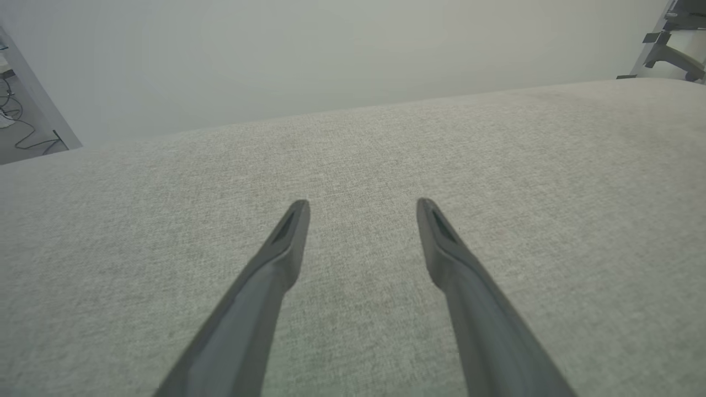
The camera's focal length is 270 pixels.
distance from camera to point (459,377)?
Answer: 8.6 cm.
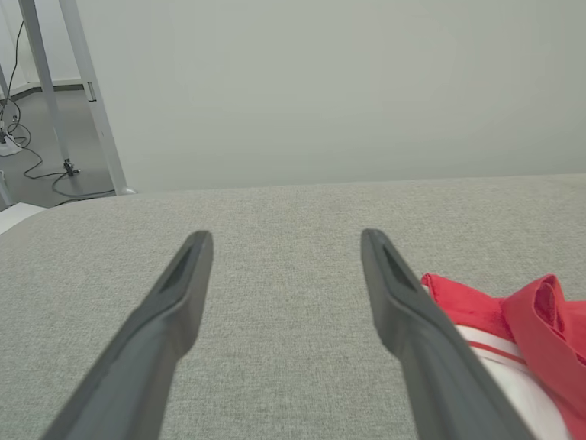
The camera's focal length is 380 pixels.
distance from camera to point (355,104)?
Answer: 60.2 cm.
